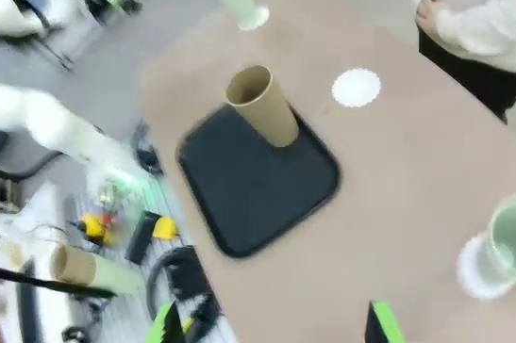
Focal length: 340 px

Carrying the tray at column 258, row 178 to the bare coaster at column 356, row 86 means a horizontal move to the right in the frame.
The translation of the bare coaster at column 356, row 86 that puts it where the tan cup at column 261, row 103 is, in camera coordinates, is 182 mm left, 82 mm down and 120 mm back.
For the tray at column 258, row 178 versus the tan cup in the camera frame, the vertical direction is down.
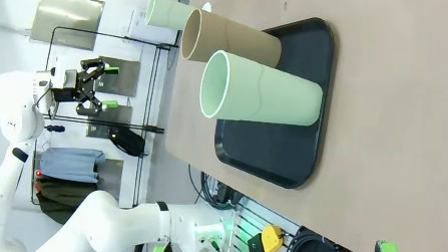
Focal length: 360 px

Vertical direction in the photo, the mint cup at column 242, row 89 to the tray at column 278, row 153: down.
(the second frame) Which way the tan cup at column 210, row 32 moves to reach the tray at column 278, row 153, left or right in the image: right.
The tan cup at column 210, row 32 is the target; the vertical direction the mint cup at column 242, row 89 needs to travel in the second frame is up.
